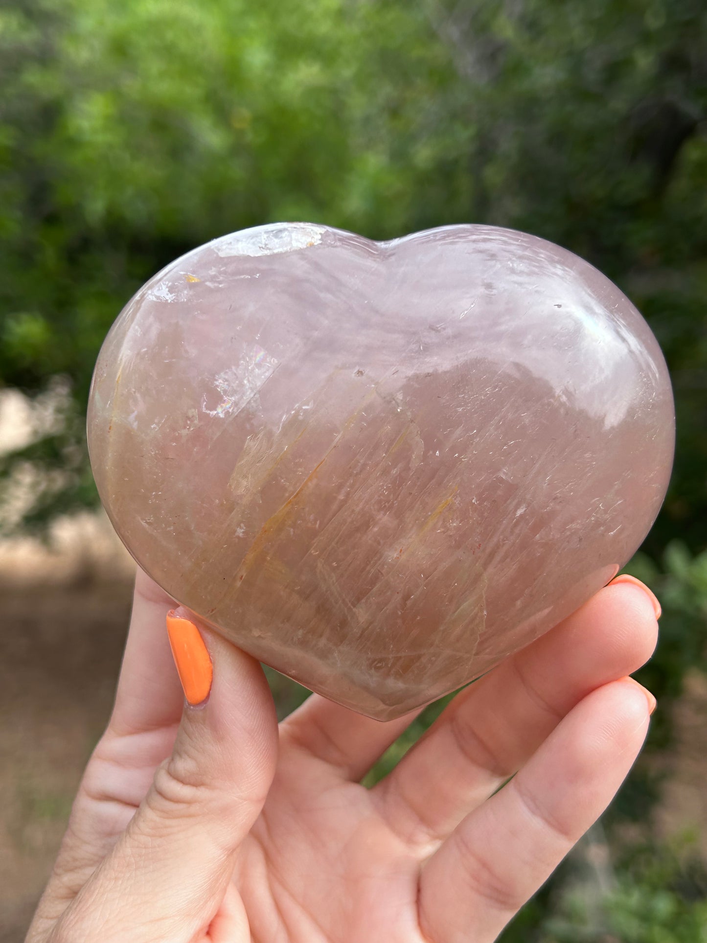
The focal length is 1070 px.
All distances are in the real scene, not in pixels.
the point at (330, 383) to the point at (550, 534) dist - 5 centimeters
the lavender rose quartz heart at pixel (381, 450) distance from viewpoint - 20 centimeters
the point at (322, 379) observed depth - 20 centimeters
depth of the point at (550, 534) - 20 centimeters
